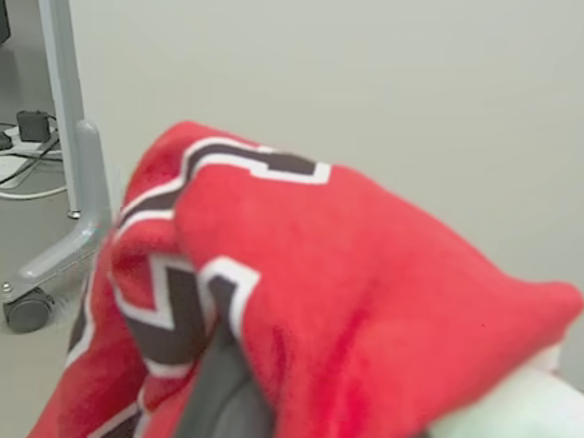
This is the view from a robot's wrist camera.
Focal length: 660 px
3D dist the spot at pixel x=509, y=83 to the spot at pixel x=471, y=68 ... 39 mm
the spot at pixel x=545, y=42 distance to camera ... 570 mm
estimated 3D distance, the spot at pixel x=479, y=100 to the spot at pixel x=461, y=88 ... 20 mm
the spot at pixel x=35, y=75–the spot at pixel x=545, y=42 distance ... 1694 mm
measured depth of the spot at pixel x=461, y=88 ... 627 mm
